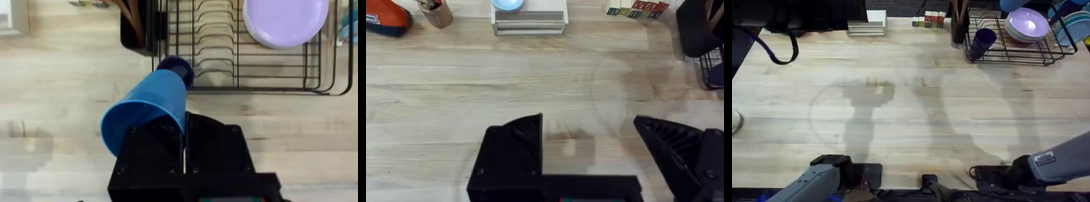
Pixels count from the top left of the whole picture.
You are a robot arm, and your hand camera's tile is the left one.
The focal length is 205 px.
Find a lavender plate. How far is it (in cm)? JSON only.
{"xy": [285, 20], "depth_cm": 45.8}
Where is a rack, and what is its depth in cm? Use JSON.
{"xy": [252, 61], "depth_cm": 50.9}
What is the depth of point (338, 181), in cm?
50.2
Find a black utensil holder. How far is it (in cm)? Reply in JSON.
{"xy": [137, 28], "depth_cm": 41.0}
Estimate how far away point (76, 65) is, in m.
0.53
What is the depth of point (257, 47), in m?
0.51
